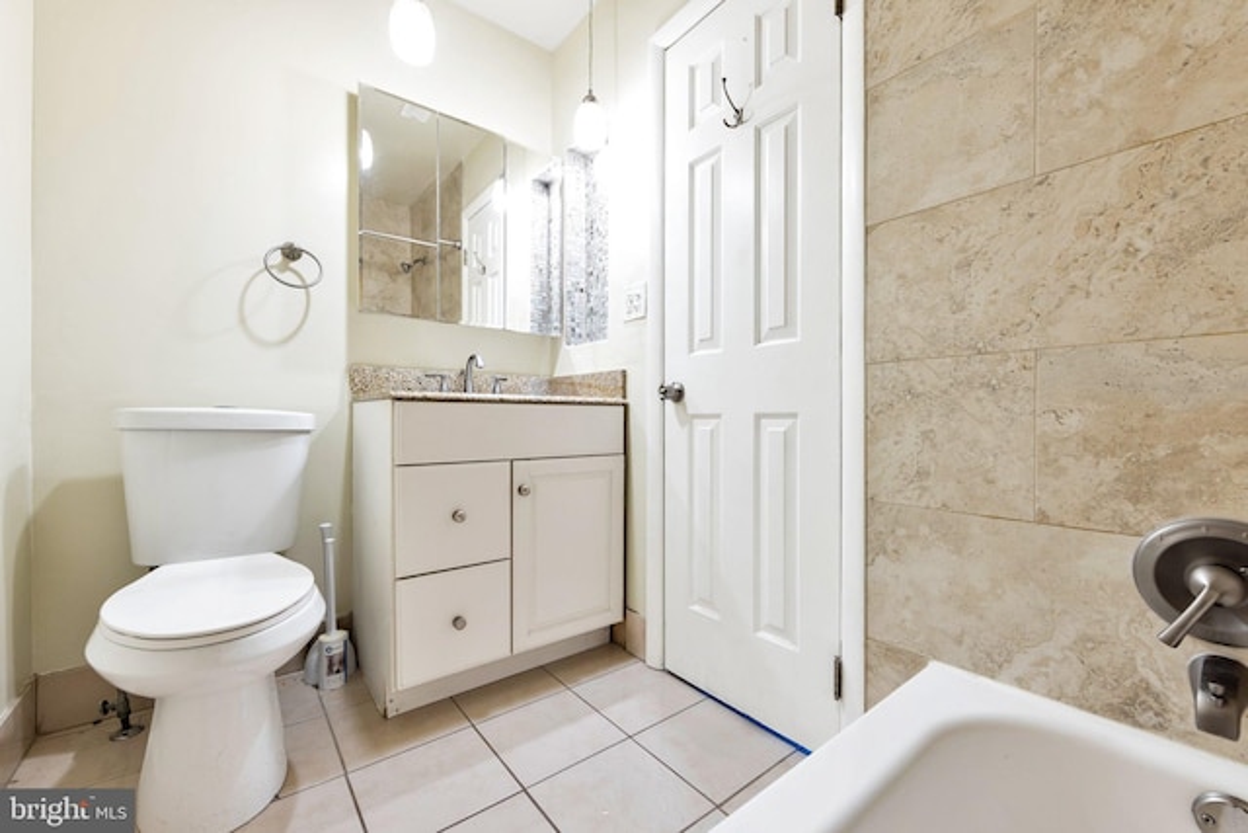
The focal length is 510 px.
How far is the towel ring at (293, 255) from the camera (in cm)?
154.5
